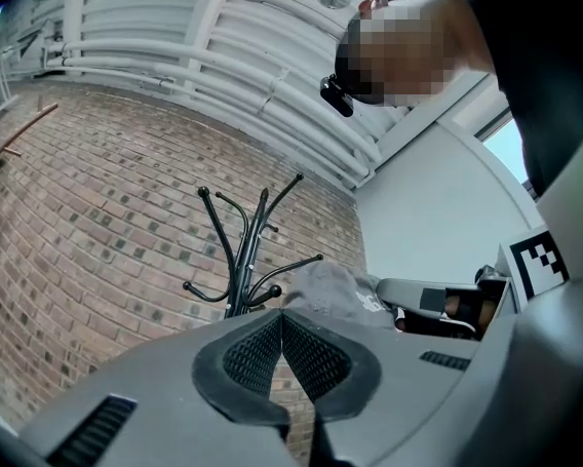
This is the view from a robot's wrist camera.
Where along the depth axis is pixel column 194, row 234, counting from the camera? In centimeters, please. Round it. 56
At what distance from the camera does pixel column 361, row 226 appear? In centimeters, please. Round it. 136
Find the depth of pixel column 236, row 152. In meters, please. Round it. 0.92
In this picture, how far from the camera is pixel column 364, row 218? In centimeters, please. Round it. 137
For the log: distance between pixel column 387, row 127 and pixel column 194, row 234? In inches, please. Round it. 72
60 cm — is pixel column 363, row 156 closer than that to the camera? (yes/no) no
